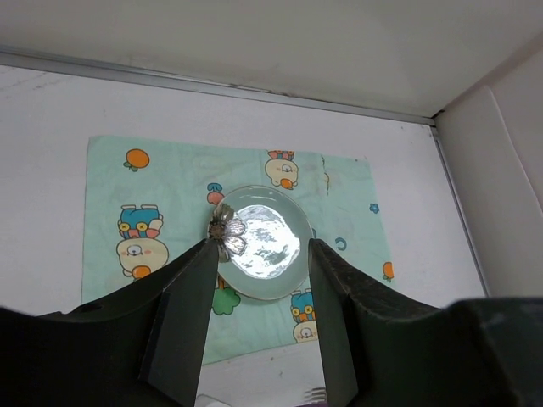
camera-to-point at (161, 341) distance: 7.7 cm
the point at (224, 42) depth from viewpoint: 58.5 cm
front-most of the point at (434, 104), the plate at pixel (273, 267): the plate at pixel (273, 267)
the point at (393, 194) observed depth: 76.6 cm
